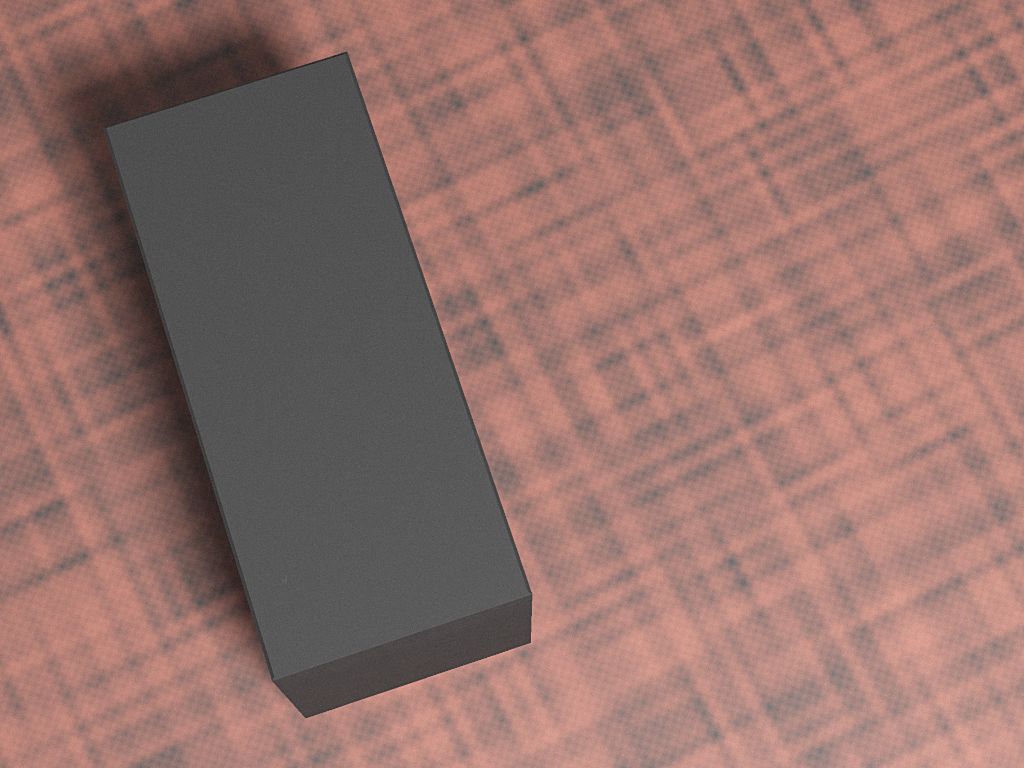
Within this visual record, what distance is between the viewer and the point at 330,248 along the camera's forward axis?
0.340 metres

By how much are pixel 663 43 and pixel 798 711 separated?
5.03 inches

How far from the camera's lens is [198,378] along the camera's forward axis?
1.097 feet

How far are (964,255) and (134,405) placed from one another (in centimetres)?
15.5

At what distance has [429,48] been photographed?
1.333 ft

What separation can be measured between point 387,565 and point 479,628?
0.90 inches

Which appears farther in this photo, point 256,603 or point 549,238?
point 549,238

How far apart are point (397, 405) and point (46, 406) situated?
86mm

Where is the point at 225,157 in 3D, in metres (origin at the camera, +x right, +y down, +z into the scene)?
(-0.046, -0.036, 0.344)

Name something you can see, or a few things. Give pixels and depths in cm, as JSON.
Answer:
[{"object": "block", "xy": [321, 387], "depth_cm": 33.4}]

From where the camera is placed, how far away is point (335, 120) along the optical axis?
34.6 cm

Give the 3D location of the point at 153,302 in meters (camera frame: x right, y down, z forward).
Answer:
(-0.066, -0.015, 0.393)

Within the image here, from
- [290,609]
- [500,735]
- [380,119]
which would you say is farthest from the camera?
[380,119]

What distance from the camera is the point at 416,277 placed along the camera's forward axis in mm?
339

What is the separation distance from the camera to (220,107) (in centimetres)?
34.6

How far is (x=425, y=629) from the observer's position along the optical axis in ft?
1.065

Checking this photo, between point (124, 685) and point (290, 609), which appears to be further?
point (124, 685)

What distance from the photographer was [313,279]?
0.339 metres
